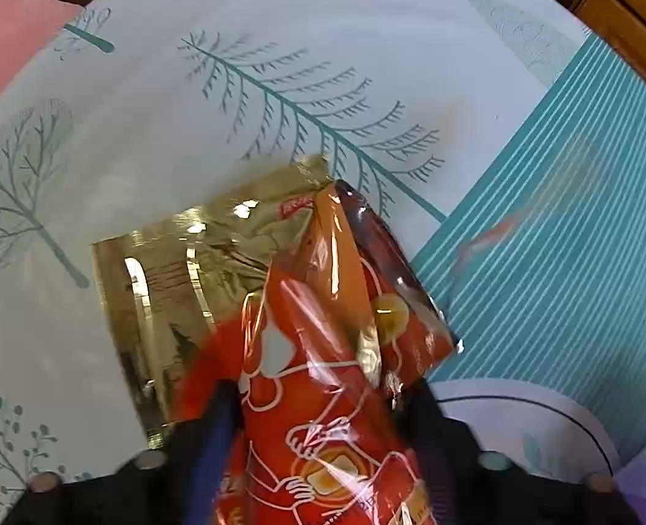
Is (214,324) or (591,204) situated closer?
(214,324)

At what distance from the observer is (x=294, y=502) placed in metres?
0.087

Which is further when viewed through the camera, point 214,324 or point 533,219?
point 533,219

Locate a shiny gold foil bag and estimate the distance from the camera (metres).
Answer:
[172, 296], 0.112 metres

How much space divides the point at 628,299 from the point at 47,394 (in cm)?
24.3

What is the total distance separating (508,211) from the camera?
128 millimetres

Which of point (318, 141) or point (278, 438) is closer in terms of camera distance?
point (278, 438)

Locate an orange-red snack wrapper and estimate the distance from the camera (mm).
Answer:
(331,431), 89 mm

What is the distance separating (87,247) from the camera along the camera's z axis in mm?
123

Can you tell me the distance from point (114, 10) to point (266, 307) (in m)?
0.190

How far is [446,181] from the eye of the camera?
5.12 inches

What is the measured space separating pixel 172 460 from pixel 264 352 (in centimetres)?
3.6

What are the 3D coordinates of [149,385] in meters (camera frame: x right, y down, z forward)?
(-0.057, 0.039, 0.109)

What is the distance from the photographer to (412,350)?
10.3 centimetres

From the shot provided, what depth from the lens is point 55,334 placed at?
117 mm

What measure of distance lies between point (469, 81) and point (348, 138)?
6.3cm

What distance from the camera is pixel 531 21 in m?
0.152

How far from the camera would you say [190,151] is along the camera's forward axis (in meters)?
0.131

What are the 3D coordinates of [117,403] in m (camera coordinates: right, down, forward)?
(-0.073, 0.049, 0.113)
